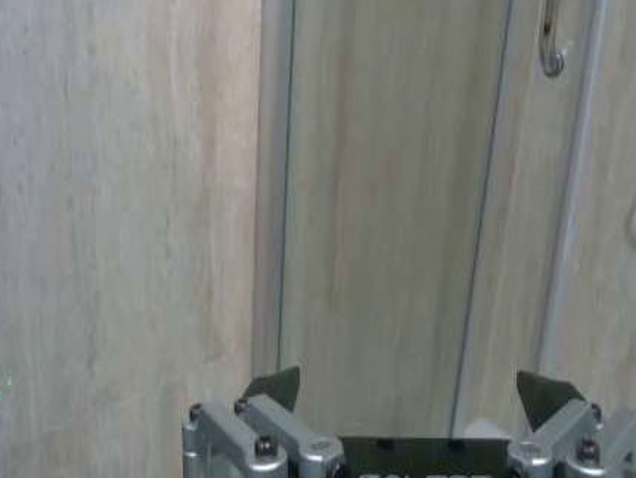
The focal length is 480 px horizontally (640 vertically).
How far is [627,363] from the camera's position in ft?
3.65

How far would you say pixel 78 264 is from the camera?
2.219ft

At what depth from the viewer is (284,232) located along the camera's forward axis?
31.25 inches

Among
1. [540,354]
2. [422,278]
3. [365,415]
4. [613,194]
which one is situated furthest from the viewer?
[613,194]

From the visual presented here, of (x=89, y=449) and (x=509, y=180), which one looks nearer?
(x=509, y=180)

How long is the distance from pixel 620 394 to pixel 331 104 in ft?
3.17

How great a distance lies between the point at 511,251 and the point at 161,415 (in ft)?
1.83

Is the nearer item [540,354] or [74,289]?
[540,354]

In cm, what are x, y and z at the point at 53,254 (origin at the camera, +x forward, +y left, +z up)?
(65.8, 32.5, -1.4)

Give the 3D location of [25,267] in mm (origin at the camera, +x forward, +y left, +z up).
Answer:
(646, 350, -26)

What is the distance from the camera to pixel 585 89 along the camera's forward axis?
44.7 cm

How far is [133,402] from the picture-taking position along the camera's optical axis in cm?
76.2

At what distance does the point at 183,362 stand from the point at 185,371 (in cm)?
1.3

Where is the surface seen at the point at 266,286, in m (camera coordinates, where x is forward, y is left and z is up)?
(0.822, 0.080, -0.059)

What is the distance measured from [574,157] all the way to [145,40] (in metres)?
0.53

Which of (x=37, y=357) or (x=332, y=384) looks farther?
(x=332, y=384)

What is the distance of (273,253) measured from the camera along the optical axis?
80.6cm

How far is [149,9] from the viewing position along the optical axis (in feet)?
2.11

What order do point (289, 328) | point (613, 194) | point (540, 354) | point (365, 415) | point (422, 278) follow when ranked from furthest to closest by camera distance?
point (613, 194) → point (289, 328) → point (365, 415) → point (422, 278) → point (540, 354)

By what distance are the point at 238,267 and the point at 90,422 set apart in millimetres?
257

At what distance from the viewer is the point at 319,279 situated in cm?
78.7

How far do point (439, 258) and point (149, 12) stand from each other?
1.421 feet

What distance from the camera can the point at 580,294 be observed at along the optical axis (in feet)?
3.91
